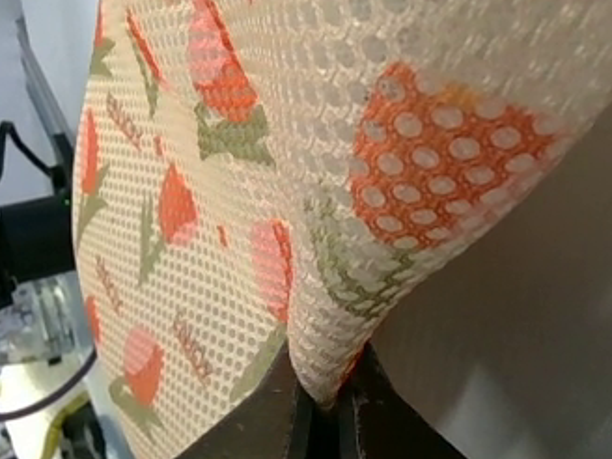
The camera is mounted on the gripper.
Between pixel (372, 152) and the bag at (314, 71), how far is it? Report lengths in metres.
0.011 m.
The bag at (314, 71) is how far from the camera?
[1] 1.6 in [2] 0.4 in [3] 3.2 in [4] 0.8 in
3
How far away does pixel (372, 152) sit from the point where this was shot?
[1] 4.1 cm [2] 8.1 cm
2
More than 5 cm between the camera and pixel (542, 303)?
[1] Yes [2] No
1
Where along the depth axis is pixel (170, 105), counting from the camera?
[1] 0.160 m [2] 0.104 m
1
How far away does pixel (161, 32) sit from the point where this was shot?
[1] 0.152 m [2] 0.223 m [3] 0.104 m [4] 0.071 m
1
